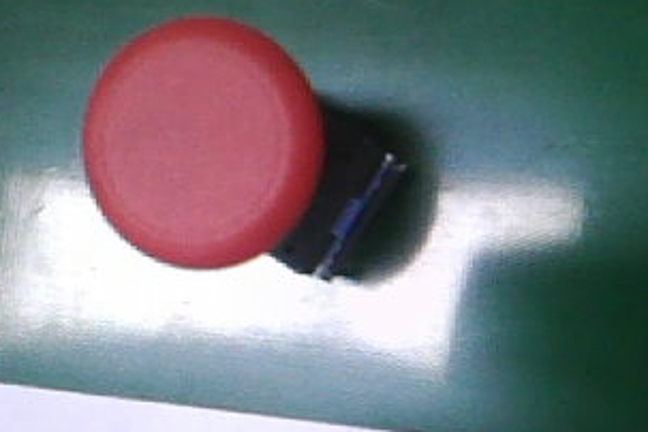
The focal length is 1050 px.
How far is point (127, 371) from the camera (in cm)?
23.9
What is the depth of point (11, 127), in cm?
24.2
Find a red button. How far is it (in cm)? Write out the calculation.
Position in the image: (204, 127)
Edges: (204, 18), (204, 266)
Span in the image = 266 − 18 = 248 px
Physical span ≈ 3.8 cm
Distance from the camera = focal length × physical span / span in the image = 1050 × 3.8 / 248 = 16.1 cm
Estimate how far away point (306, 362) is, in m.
0.231
